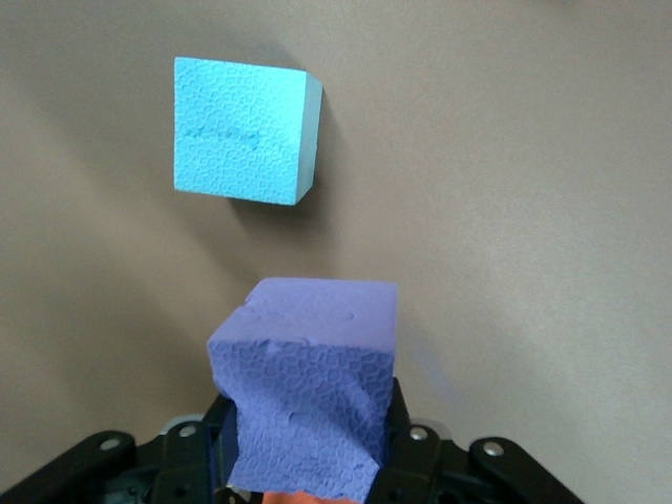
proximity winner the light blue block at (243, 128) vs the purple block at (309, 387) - The purple block
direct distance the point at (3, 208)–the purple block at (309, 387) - 26.8 cm
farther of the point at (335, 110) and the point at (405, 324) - The point at (405, 324)
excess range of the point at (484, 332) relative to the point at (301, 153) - 7.6 cm
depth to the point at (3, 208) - 26.9 cm
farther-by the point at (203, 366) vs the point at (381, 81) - 6.6 cm
